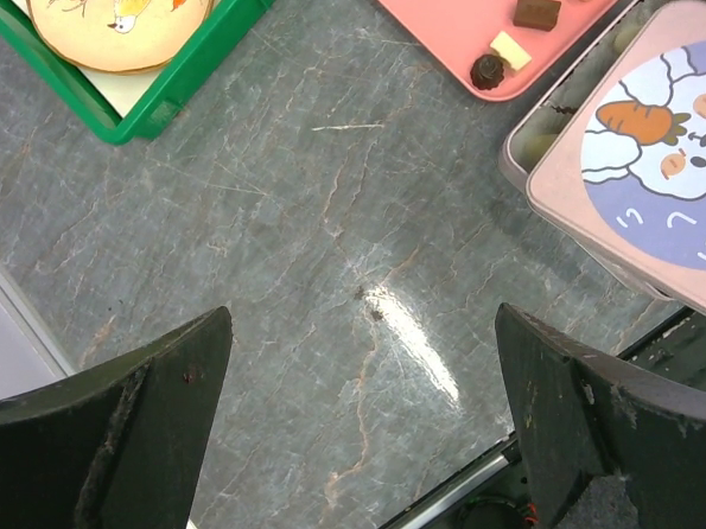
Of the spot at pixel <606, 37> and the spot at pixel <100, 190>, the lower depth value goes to the spot at pixel <606, 37>.
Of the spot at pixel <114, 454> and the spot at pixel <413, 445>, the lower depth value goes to the spot at pixel <114, 454>.
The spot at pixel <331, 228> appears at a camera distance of 0.438 m.
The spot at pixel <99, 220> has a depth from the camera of 0.482 m.
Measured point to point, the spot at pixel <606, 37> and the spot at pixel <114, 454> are 0.441 m apart.
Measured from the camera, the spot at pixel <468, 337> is 0.420 m away.
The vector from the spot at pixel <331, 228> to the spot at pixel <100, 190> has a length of 0.247 m.
